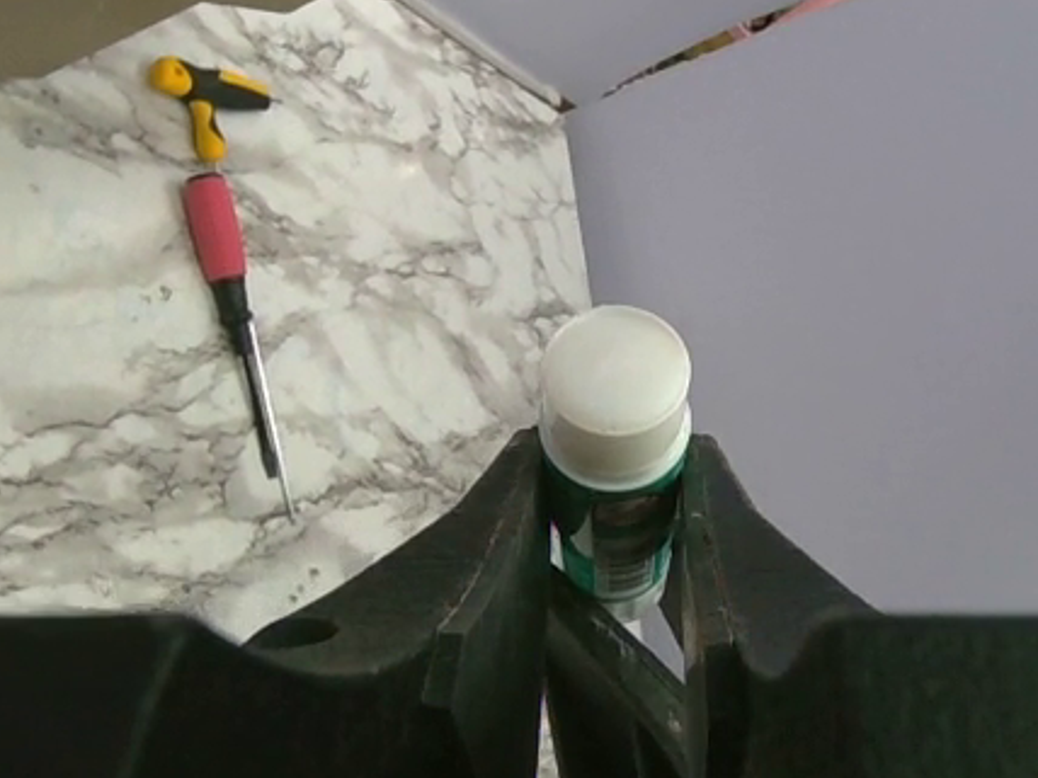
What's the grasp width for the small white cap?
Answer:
0.017 m.
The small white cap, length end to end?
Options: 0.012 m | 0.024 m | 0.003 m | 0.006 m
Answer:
0.024 m
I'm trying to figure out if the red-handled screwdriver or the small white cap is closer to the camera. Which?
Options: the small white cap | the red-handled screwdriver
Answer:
the small white cap
